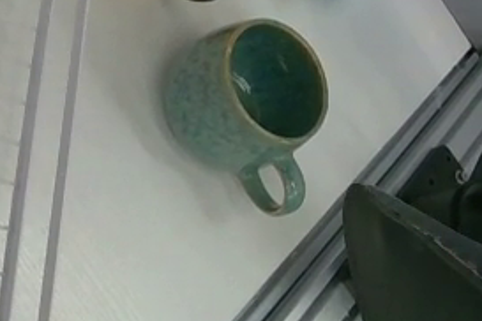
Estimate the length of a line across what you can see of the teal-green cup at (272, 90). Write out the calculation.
Actual size: about 11.2 cm
Edges: (212, 165), (308, 46)
Size in pixels = sqrt((308 - 212)^2 + (165 - 46)^2) = 153 px
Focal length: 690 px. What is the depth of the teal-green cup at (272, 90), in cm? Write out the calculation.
Distance from the camera = focal length * actual size / size in pixels = 690 * 11.2 / 153 = 50.5 cm
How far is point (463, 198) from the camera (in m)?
0.53
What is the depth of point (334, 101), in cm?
62.4
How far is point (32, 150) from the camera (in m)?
0.47
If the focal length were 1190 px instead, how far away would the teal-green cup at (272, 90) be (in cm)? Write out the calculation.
Distance from the camera = focal length * actual size / size in pixels = 1190 * 11.2 / 153 = 87.1 cm
